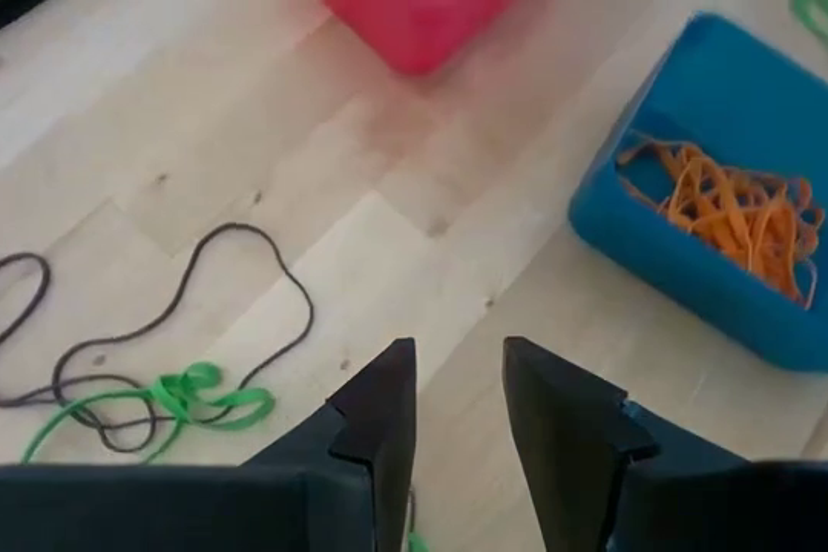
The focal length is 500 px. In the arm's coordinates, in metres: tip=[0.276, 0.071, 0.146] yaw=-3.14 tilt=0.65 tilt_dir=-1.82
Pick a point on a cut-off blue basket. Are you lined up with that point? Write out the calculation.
Cut-off blue basket: pixel (730, 98)
Where the gripper would land if lowered straight down: (377, 398)
Error right in the picture ≈ 0.198 m
Error up in the picture ≈ 0.169 m
Picture right, in the arm's axes = (cos(yaw), sin(yaw)) = (cos(-3.14), sin(-3.14)) = (-1.000, -0.002)
Picture up, in the arm's axes = (-sin(yaw), cos(yaw)) = (0.002, -1.000)
Move = error right × picture right + error up × picture up = 0.198 × (-1.000, -0.002) + 0.169 × (0.002, -1.000) = (-0.198, -0.169) m
Target = tip + move = (0.276, 0.071) + (-0.198, -0.169) = (0.078, -0.098) m
Length of the move = √((-0.198)² + (-0.169)²) = 0.260 m
Lined up (within 0.02 m)? 0.260 ≥ 0.02, so no
